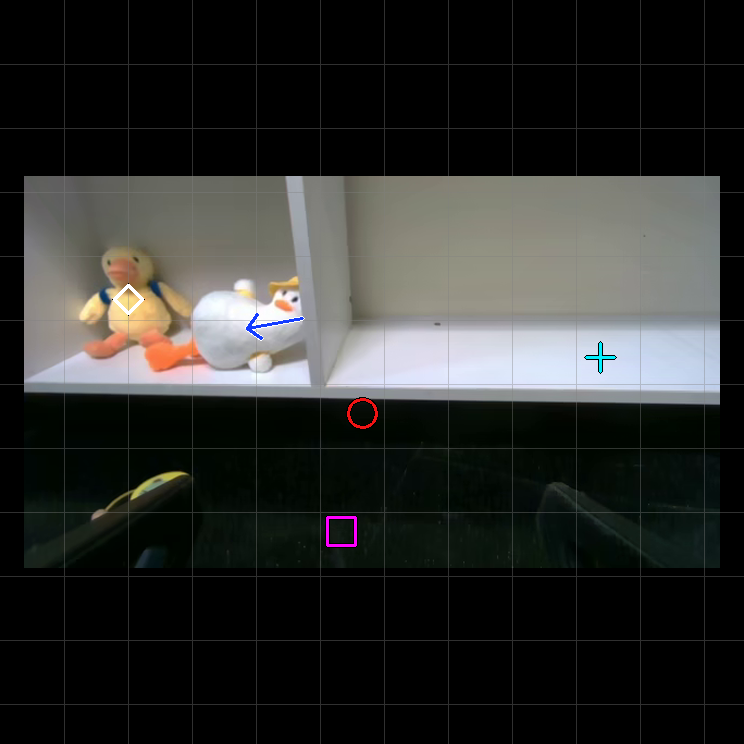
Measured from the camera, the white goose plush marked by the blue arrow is 32.7 centimetres away.
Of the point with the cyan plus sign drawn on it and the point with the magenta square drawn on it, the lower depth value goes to the point with the magenta square drawn on it.
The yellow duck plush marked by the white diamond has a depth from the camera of 39.5 centimetres.
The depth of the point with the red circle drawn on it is 43.2 centimetres.
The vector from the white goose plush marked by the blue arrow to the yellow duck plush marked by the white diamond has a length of 17.7 centimetres.
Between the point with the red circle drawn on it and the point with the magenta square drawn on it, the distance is 16.1 centimetres.
